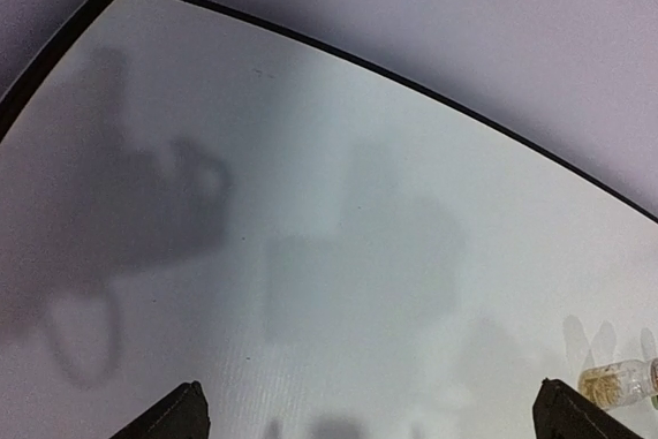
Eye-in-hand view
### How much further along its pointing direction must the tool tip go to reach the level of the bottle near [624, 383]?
Roughly 14.6 centimetres

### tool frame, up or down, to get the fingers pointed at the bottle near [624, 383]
Down

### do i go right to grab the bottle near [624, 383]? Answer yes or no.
Yes

